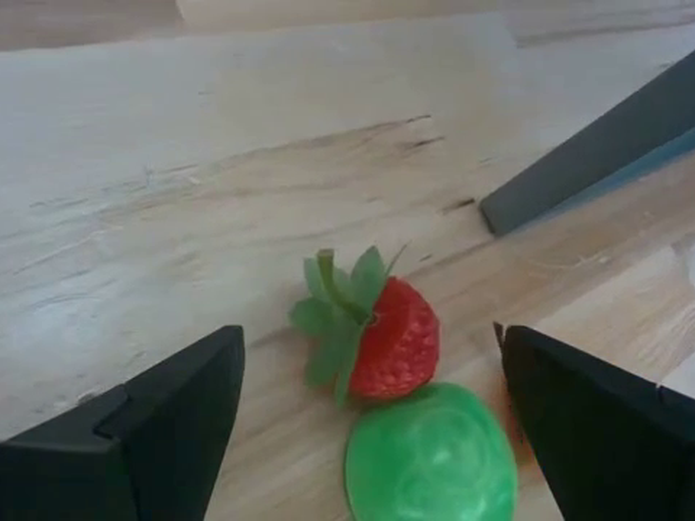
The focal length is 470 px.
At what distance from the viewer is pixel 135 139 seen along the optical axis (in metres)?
0.130

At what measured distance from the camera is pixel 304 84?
0.160m

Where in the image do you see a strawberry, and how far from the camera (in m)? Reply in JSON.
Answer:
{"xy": [390, 336], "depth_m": 0.114}

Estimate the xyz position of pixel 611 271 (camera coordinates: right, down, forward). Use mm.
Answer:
(108, 5, 193)

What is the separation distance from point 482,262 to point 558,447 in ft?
0.289

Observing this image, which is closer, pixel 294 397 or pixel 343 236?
pixel 294 397

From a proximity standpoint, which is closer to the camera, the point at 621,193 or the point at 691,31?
the point at 621,193

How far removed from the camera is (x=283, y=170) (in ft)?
0.478

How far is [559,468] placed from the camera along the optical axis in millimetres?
85

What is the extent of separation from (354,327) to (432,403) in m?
0.031

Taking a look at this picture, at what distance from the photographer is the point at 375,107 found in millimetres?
169

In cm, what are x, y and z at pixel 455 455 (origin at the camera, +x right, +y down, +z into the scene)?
(2.6, 4.8, 11.5)

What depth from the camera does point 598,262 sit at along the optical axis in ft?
0.628

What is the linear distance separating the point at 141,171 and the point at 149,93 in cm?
2.6

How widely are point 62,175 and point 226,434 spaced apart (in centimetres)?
8.0

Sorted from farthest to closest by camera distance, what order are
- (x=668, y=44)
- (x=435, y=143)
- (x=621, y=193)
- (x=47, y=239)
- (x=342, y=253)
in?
(x=668, y=44)
(x=621, y=193)
(x=435, y=143)
(x=342, y=253)
(x=47, y=239)

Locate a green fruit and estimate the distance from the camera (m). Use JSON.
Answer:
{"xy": [432, 462], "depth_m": 0.113}

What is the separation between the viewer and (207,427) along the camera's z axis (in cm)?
8.1

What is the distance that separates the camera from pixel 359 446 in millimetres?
121
